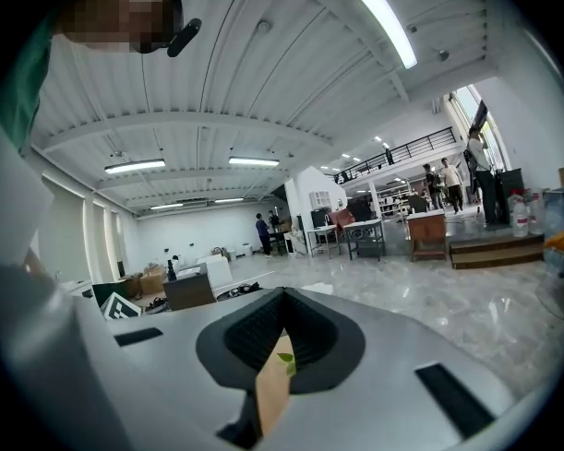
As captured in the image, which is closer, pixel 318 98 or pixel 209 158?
pixel 318 98

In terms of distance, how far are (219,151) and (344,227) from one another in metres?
3.39

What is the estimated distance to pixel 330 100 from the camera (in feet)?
5.95

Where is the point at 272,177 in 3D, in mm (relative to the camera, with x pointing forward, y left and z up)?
(5101, 353, 1826)

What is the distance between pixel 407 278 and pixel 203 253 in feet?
22.11

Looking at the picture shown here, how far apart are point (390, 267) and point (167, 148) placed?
483.0cm

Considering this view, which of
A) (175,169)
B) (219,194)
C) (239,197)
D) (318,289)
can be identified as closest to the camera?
(318,289)

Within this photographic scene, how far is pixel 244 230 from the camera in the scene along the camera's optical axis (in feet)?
20.99

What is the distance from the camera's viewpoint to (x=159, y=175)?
2.81m

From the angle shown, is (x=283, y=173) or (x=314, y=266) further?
(x=283, y=173)

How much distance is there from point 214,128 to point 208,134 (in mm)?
200

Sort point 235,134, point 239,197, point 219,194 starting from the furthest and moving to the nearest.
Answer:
point 239,197
point 219,194
point 235,134

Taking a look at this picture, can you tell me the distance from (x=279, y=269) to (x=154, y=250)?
18.299 feet

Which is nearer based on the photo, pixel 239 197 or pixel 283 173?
pixel 283 173

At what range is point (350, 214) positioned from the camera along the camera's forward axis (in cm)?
366.7

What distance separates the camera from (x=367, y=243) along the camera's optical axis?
119.94 inches

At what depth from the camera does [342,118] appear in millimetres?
2335

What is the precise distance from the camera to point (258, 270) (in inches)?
153.13

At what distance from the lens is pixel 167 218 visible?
5109mm

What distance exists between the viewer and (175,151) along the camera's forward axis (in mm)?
2303

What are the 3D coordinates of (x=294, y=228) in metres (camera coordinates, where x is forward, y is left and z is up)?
(4.998, -0.466, -0.099)

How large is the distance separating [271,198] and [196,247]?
414.3cm

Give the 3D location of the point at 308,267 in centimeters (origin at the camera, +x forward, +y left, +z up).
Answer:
(332.4, -65.6, -102.4)
